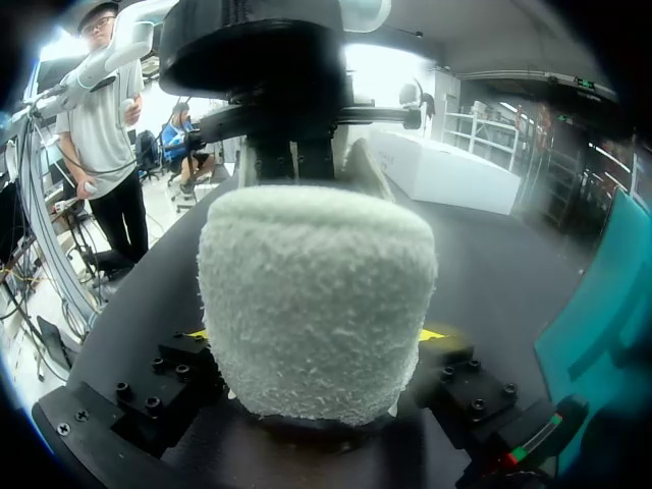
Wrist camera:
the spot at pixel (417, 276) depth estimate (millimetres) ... 43
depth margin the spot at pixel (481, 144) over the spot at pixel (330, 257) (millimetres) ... 2725
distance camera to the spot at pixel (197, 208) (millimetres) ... 298
